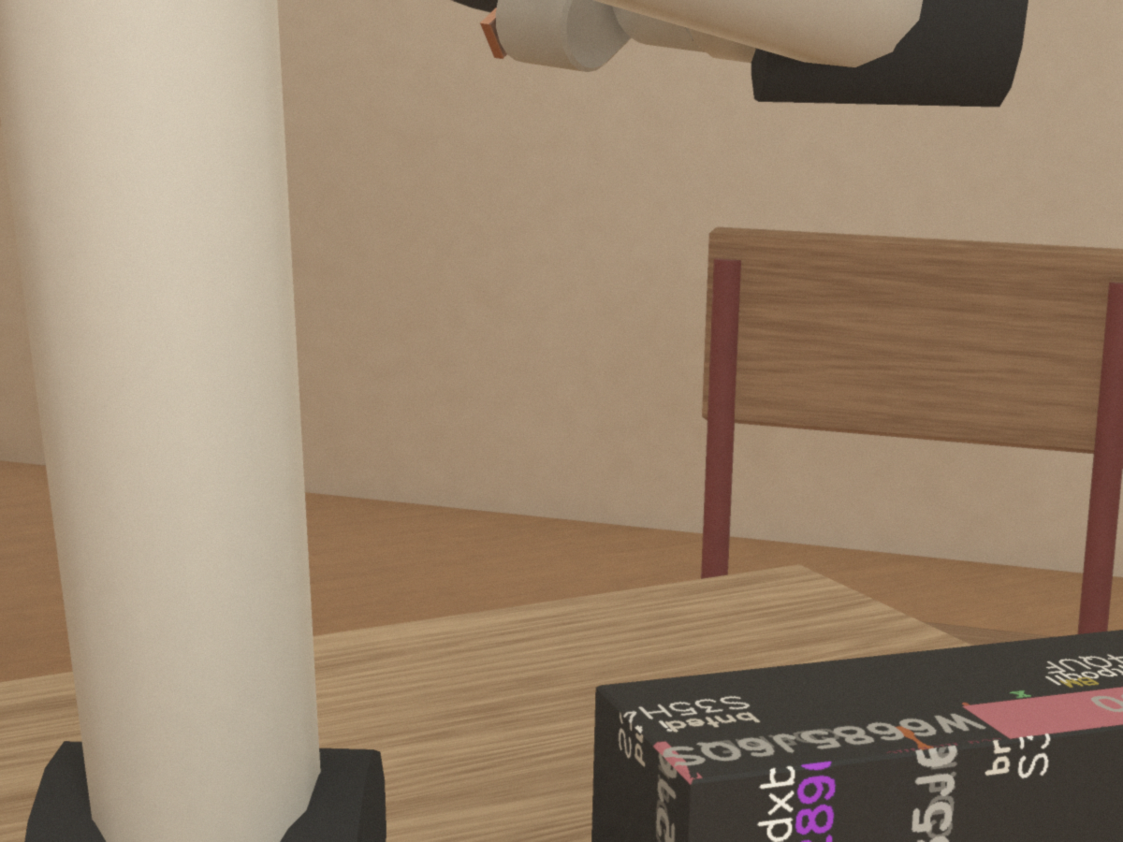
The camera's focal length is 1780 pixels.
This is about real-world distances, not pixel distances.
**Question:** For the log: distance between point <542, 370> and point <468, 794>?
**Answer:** 9.8 feet

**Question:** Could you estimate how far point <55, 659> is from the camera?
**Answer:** 9.7 feet

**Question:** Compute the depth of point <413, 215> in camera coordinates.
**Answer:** 12.5 feet

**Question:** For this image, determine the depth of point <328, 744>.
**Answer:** 2.8 feet

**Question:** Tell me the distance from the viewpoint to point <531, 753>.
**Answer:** 2.8 feet

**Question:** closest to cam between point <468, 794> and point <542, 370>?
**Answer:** point <468, 794>

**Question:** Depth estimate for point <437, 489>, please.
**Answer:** 12.8 feet

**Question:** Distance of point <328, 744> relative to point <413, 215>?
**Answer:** 9.9 feet

